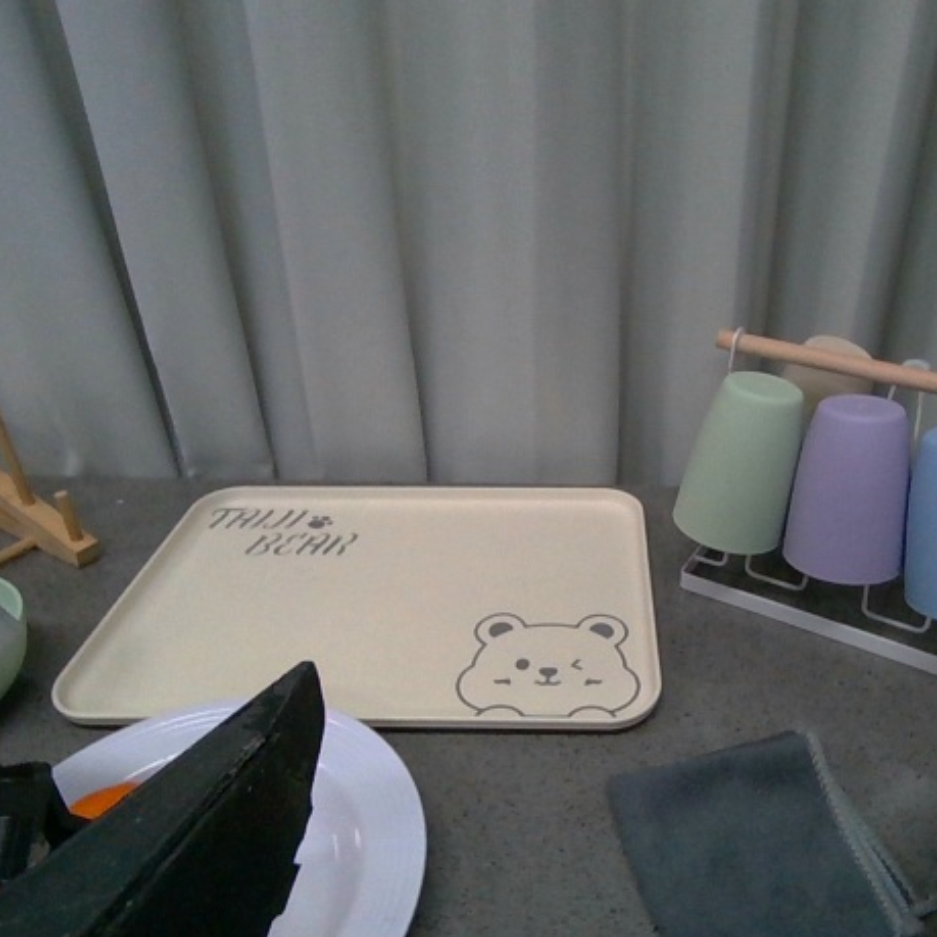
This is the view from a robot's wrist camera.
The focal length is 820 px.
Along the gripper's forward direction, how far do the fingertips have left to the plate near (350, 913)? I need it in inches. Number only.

5.8

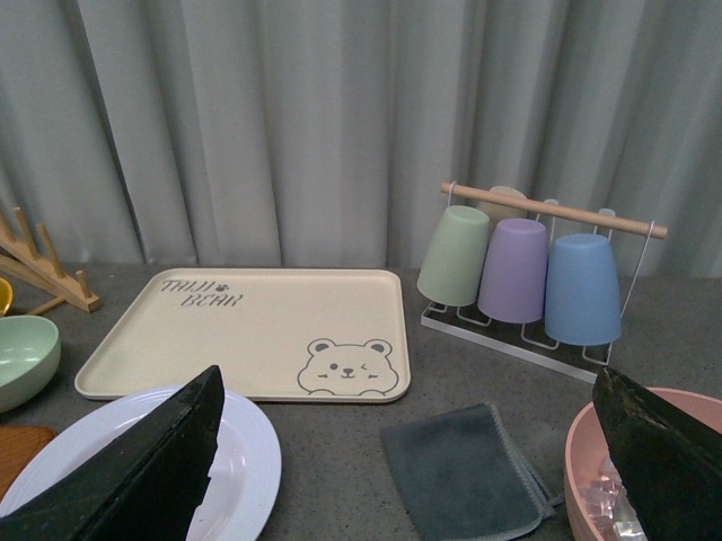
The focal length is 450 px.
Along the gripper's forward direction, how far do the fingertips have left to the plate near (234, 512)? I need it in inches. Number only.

5.5

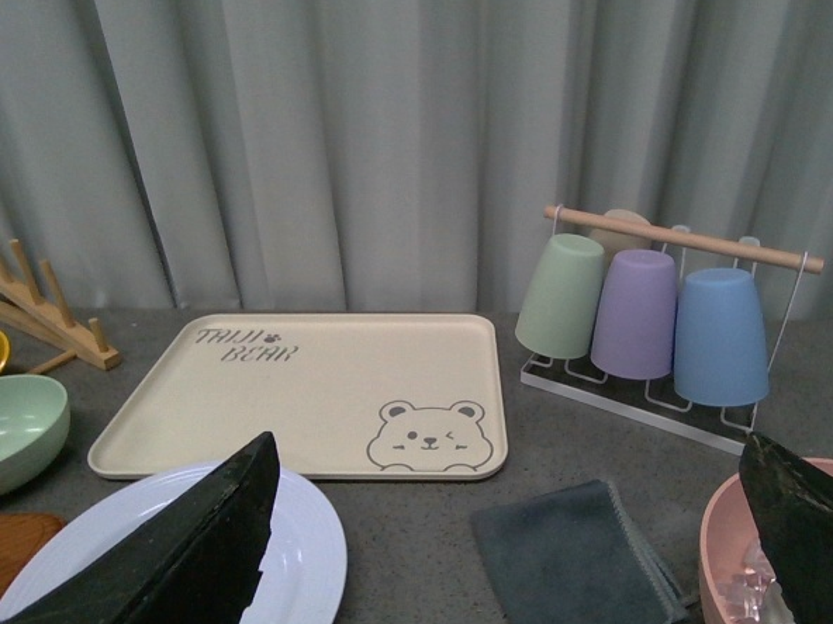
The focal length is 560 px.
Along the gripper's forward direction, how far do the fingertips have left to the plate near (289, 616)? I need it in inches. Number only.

5.5

